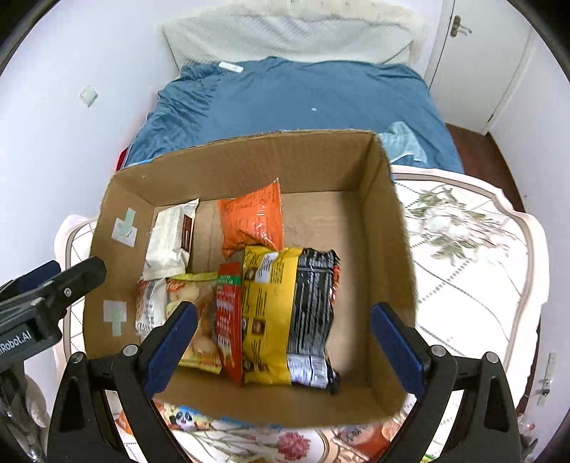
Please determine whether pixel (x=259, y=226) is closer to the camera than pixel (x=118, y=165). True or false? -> true
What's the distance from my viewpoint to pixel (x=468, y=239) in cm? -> 20.5
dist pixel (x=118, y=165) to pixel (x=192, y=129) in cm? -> 39.9
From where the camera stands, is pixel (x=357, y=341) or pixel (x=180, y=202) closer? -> pixel (x=357, y=341)
